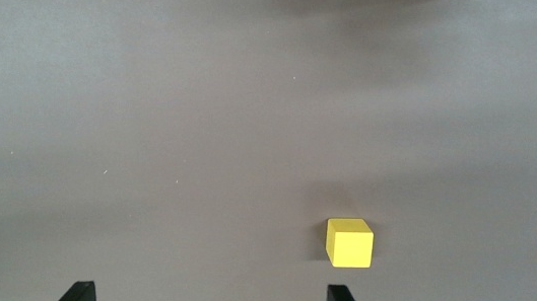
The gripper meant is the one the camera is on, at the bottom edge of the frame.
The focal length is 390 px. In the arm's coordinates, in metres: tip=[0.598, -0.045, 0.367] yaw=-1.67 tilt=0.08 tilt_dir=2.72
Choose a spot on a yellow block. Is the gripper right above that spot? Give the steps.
Yellow block: at (350, 236)
Where the gripper would land: (237, 142)
Offset right in the image ≈ 0.144 m
Offset up in the image ≈ -0.113 m
Image right, in the arm's axes = (cos(yaw), sin(yaw)) = (cos(-1.67), sin(-1.67)) = (-0.099, -0.995)
Image up, in the arm's axes = (-sin(yaw), cos(yaw)) = (0.995, -0.099)
Move = offset right × image right + offset up × image up = 0.144 × (-0.099, -0.995) + (-0.113) × (0.995, -0.099) = (-0.127, -0.132) m
New position = tip + move = (0.598, -0.045) + (-0.127, -0.132) = (0.471, -0.177) m
Length of the move = √((-0.127)² + (-0.132)²) = 0.183 m
Lined up (within 0.02 m)? 0.183 ≥ 0.02, so no
